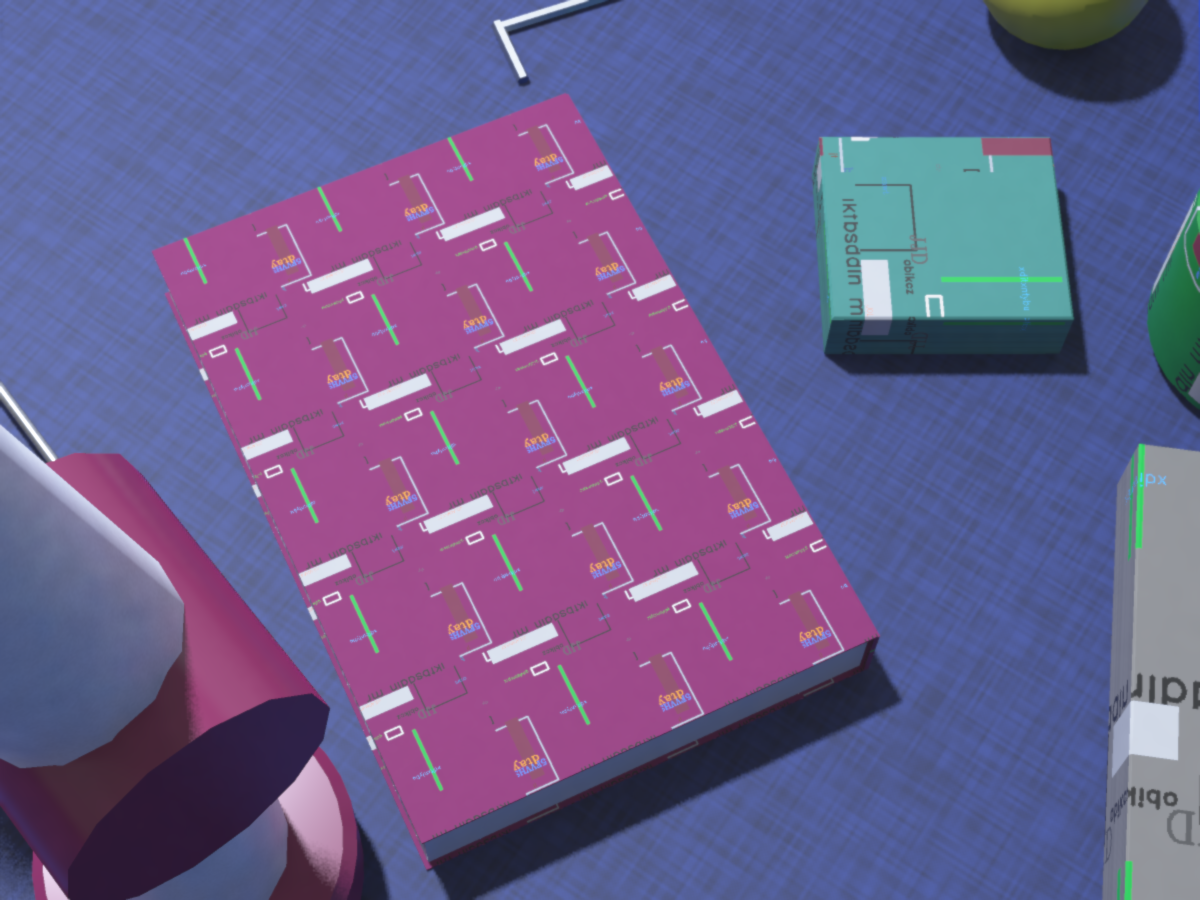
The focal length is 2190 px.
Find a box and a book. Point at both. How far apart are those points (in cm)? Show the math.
Box: pixel (940, 246), depth ≈ 77.5 cm
Book: pixel (509, 475), depth ≈ 72.6 cm
Gap in the image plane ≈ 17.1 cm
Depth gap = 77.5 − 72.6 = 4.9 cm
Straight-line distance = √(gap in the image plane² + depth gap²) = √(17.1² + 4.9²) = 17.8 cm
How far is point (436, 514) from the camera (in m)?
0.719
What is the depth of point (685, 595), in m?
0.708
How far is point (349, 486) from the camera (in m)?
0.723
